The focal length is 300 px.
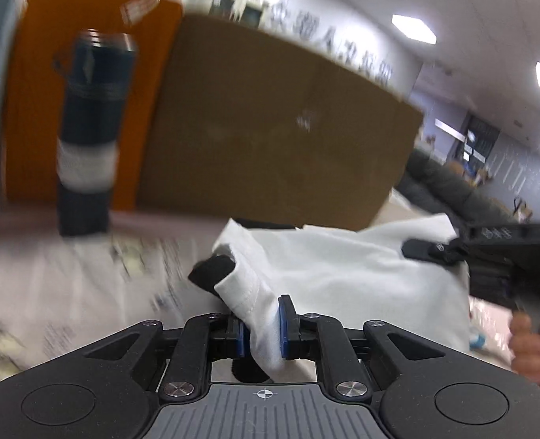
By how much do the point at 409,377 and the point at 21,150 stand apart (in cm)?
41.1

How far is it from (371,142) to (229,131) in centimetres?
21.9

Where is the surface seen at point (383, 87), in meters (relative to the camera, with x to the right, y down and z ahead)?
(0.170, -0.199, 0.390)

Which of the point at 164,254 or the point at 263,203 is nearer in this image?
the point at 164,254

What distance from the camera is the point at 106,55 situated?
0.626 ft

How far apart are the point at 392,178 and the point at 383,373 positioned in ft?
1.519

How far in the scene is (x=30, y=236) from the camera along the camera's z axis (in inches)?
9.90

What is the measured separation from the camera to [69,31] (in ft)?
0.710

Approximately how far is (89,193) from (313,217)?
0.338 m

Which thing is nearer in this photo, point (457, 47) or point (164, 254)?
point (164, 254)

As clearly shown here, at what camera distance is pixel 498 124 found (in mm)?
4750

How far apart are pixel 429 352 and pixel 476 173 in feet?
23.291

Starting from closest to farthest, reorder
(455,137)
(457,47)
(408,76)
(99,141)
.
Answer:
(99,141) → (457,47) → (408,76) → (455,137)

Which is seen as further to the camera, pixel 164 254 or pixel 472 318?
pixel 472 318

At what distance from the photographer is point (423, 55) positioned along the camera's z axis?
4.332 m

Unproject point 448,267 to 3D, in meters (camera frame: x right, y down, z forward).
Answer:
(0.147, 0.039, 0.211)

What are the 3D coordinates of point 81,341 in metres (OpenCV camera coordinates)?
(-0.136, 0.086, 0.168)

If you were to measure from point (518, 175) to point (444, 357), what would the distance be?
6.542m

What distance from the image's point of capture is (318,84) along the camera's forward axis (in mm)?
362

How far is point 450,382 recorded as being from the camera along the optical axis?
0.054 metres

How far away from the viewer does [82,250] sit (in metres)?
0.260

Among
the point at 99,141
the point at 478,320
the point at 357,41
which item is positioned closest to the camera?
the point at 99,141

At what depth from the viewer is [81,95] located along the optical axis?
20.2 cm
